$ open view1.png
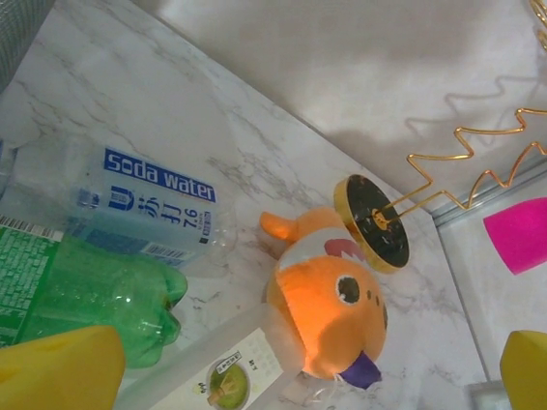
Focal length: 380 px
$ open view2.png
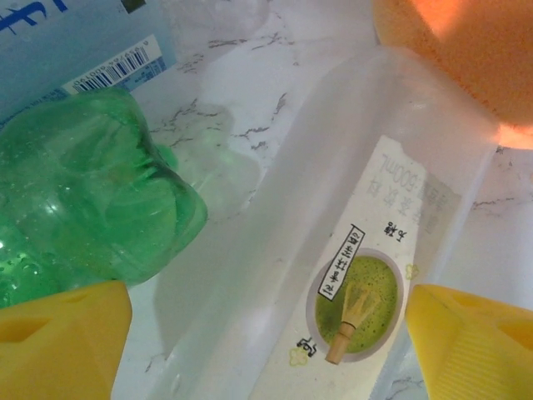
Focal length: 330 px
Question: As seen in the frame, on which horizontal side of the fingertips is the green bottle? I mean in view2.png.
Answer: Left.

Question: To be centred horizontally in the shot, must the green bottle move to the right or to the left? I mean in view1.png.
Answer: Right.

